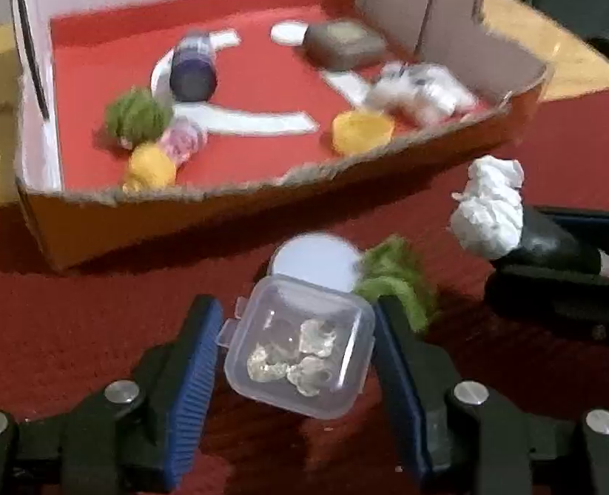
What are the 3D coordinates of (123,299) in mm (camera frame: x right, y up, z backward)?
(-68, -21, -163)

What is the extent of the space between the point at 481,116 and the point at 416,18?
0.546 feet

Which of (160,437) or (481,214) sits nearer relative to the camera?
(160,437)

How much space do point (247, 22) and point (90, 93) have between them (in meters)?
0.141

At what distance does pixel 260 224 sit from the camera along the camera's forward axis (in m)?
0.195

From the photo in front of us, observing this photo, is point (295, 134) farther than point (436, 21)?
No

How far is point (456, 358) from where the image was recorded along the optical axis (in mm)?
164

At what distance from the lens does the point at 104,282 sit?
16.6cm

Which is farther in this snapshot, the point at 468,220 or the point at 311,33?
the point at 311,33

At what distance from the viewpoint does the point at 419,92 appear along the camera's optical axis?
0.787 ft

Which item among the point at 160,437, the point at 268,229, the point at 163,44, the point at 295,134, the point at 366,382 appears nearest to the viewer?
the point at 160,437

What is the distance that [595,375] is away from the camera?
0.533ft

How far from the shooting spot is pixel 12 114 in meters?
0.231

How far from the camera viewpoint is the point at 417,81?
0.250m

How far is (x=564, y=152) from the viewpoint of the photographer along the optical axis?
268 mm

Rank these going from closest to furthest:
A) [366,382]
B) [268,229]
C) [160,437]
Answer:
[160,437]
[366,382]
[268,229]

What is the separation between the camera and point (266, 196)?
163mm

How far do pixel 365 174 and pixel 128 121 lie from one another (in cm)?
11.2

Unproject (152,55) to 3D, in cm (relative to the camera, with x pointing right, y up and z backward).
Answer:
(-10.2, 12.7, -27.5)

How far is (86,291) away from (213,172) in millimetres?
82

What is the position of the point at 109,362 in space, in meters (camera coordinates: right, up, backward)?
(-0.067, -0.042, -0.146)

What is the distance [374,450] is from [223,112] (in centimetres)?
18.7

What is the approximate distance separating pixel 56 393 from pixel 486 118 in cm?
20.7
